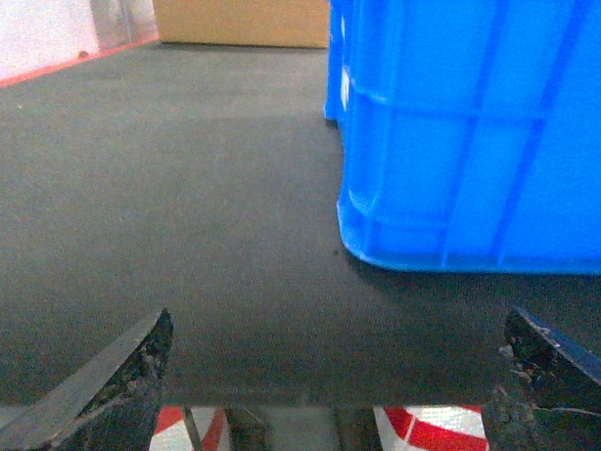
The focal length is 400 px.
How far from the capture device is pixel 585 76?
14.9 cm

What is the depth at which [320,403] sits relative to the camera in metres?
0.19

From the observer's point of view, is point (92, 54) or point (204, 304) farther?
point (92, 54)

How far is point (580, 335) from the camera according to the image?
7.35 inches

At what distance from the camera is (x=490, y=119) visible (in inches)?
6.45

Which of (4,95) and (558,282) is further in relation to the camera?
(4,95)

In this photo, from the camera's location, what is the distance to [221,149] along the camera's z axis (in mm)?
398

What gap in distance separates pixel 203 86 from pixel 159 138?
10.55 inches

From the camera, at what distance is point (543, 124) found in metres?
0.16

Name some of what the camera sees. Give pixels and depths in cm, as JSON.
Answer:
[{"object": "box", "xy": [474, 128], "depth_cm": 16.7}]

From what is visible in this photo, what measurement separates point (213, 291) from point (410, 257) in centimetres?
10.8

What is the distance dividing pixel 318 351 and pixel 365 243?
0.210 feet

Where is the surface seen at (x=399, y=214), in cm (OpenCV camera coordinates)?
(4.9, -0.5, 19.7)

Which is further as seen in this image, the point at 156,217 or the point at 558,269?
the point at 156,217

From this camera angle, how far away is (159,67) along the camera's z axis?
802 millimetres

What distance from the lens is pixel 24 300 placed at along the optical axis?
211 mm

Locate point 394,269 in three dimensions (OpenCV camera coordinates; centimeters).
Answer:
(5.3, 2.5, 22.2)

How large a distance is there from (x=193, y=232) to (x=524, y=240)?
0.642 feet
